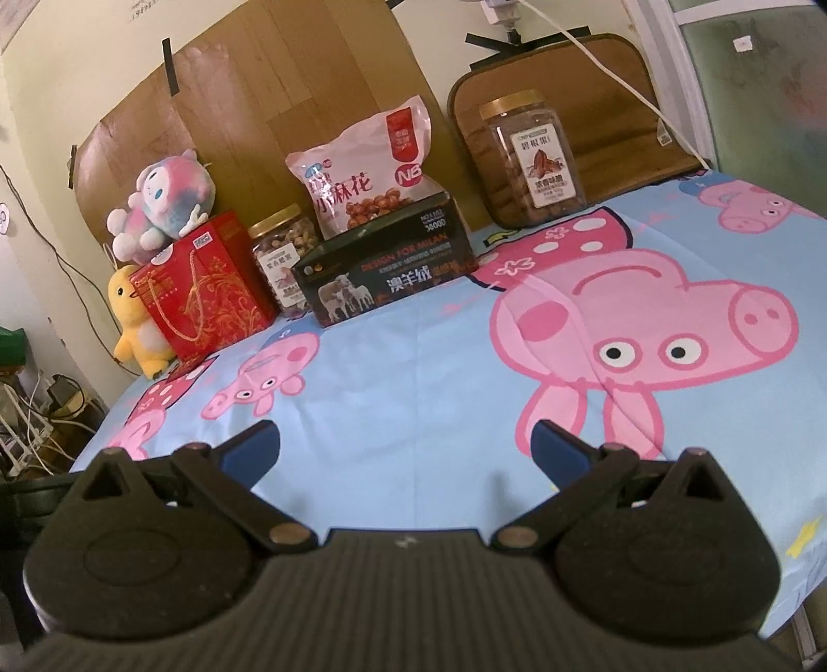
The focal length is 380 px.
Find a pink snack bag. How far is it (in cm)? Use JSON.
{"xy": [368, 173], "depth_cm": 52.2}
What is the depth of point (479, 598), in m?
0.042
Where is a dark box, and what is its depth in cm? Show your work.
Position in the image: (414, 248)
Edges: (302, 291), (464, 229)
Span in pixels = √((464 − 302)² + (291 − 229)²) = 173 px
Actual span ≈ 19.6 cm
Depth = focal length × actual span ÷ span in pixels = 380 × 19.6 ÷ 173 = 43.1 cm
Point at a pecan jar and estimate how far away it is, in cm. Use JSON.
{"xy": [530, 138], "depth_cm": 40.1}
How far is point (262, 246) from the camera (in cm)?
52.3
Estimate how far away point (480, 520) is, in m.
0.167
